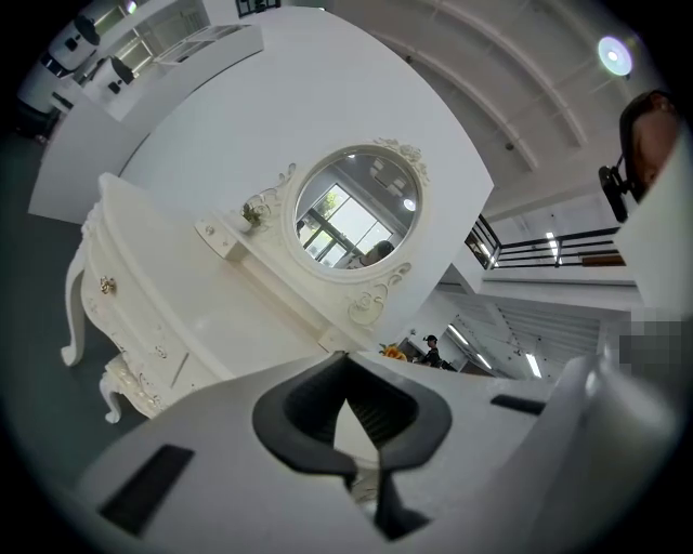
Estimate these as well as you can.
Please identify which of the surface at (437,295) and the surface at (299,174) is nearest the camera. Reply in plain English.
I'd say the surface at (299,174).
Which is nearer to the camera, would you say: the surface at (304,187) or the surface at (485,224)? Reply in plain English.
The closer one is the surface at (304,187).
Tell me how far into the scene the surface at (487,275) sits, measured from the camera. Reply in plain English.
The depth is 243 cm.
